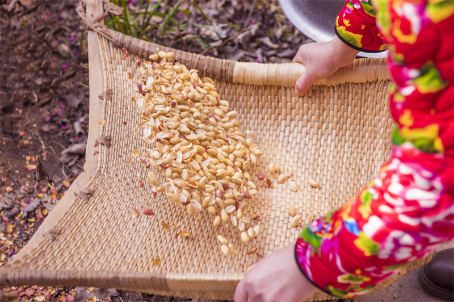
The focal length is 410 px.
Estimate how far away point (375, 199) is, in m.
0.594
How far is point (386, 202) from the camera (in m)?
0.582
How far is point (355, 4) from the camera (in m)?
0.878
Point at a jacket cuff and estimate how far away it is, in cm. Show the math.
Location: (304, 272)
Edge pixels: (294, 245), (330, 295)
Apparent size = √((330 - 294)² + (295 - 245)²) = 62 px
Physical size ≈ 10.0 cm
Distance from the camera = focal length × physical size / apparent size = 410 × 10.0 / 62 = 66.1 cm
